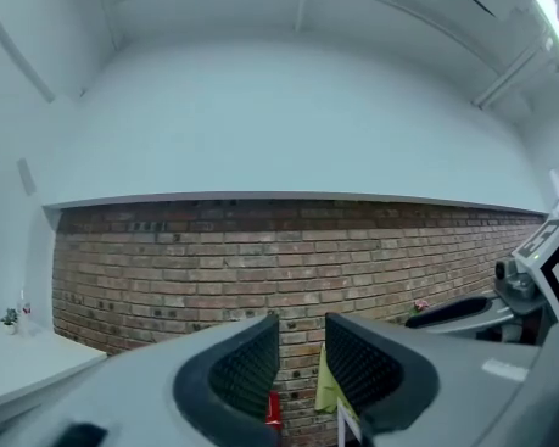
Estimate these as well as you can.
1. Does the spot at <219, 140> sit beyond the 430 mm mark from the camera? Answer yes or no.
yes
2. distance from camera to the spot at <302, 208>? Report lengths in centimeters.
89.6 cm
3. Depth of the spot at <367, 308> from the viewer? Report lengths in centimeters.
77.6 cm
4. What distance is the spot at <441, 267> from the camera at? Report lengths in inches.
33.6 in
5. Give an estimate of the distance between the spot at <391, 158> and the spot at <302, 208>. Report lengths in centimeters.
55.6 cm
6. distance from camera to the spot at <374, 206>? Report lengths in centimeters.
92.7 cm
